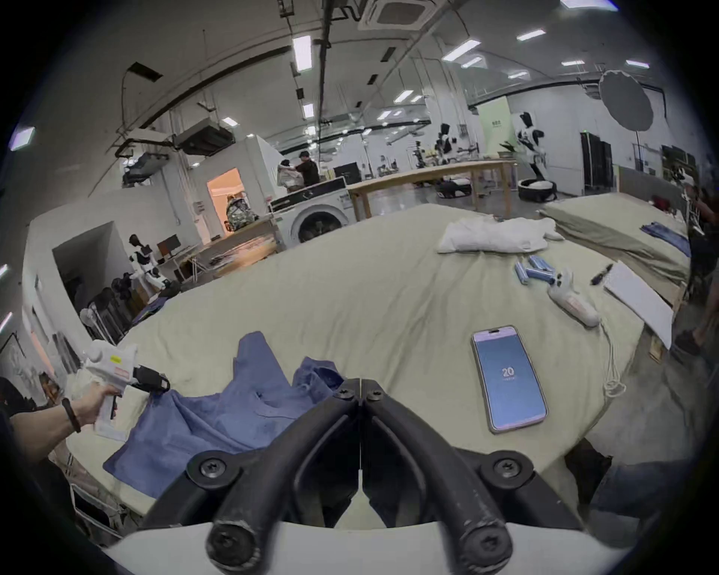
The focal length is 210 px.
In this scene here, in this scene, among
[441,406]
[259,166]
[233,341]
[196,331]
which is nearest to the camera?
[441,406]

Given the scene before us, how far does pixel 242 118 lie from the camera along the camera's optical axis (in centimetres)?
560.7

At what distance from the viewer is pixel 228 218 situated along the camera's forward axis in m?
1.610

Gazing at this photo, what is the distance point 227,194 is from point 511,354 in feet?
24.162

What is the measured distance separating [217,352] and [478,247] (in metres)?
0.700

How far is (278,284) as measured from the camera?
67.3 cm

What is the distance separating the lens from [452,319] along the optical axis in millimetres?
330

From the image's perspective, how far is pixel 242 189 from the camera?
17.807 ft

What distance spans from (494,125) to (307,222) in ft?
16.275

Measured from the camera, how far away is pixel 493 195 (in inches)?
135.64

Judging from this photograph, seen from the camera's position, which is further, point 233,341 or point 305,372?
point 233,341

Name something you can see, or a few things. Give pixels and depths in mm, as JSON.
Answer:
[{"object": "glossy flat phone", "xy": [507, 379], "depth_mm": 203}]

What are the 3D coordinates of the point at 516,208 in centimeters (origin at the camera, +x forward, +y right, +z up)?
(254.3, 241.2, 121.7)

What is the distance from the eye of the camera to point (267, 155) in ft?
18.294

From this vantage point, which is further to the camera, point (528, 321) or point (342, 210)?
point (342, 210)

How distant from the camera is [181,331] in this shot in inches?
22.66

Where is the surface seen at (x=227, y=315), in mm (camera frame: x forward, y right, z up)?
(589, -418, -87)

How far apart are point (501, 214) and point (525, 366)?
311.8 cm
